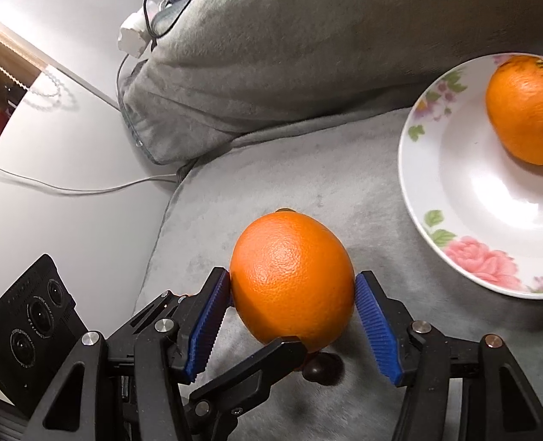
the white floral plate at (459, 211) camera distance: 12.6 cm
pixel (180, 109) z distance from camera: 35.0 cm
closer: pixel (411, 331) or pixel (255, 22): pixel (411, 331)
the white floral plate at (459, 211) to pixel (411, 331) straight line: 9.5 cm
